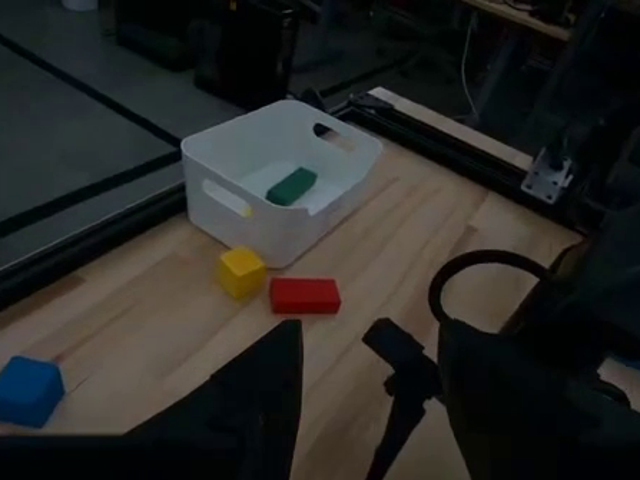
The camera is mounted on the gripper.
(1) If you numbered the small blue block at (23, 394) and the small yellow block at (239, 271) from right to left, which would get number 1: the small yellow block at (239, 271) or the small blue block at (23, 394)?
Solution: the small yellow block
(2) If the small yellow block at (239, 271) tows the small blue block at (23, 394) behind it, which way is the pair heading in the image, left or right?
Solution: right
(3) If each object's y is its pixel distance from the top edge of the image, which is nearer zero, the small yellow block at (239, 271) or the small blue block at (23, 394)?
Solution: the small yellow block
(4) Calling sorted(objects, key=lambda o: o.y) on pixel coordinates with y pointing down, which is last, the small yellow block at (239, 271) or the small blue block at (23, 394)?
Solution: the small blue block
